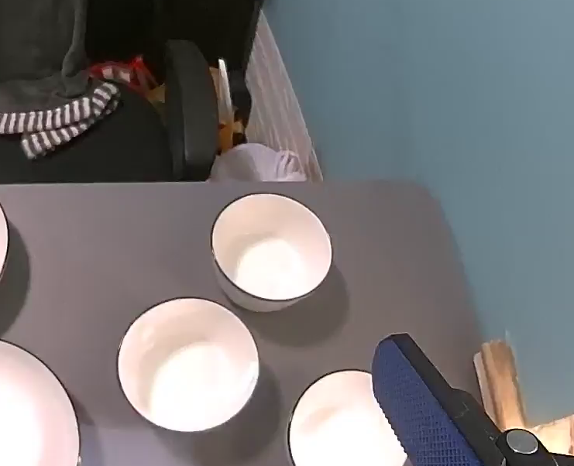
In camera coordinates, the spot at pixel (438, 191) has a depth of 0.578 meters.
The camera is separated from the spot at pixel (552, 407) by 0.393 meters.
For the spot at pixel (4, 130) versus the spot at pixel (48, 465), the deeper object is the spot at pixel (4, 130).
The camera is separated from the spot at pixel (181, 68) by 0.667 meters.
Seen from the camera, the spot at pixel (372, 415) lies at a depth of 0.381 meters.
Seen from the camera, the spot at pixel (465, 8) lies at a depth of 0.471 meters.
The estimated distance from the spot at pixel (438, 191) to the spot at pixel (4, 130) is 0.692 meters.
